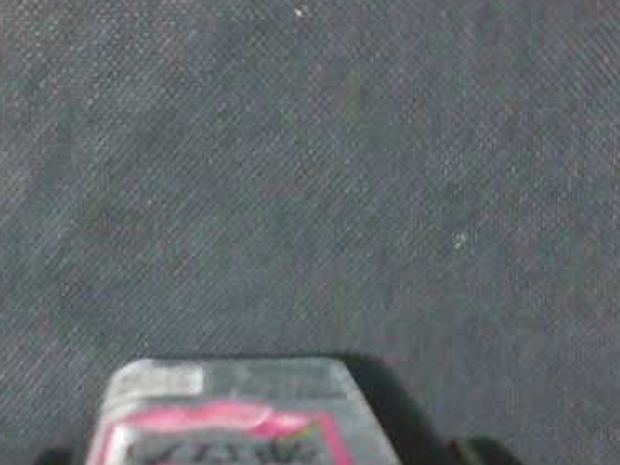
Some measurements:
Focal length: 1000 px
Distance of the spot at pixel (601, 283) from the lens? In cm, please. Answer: Measured from the camera, the spot at pixel (601, 283) is 28.0 cm away.
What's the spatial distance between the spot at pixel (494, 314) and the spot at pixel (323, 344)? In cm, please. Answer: The distance of the spot at pixel (494, 314) from the spot at pixel (323, 344) is about 4.8 cm.
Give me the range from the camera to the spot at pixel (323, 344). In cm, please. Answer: Measured from the camera, the spot at pixel (323, 344) is 28.2 cm away.
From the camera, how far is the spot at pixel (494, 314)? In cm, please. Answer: The spot at pixel (494, 314) has a depth from the camera of 28.1 cm.
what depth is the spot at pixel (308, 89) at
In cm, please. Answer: The camera sees the spot at pixel (308, 89) at a depth of 26.9 cm.
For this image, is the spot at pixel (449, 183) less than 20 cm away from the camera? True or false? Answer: false
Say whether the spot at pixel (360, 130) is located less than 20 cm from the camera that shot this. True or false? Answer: false
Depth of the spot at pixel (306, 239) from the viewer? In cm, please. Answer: The camera's distance to the spot at pixel (306, 239) comes out to 27.6 cm.
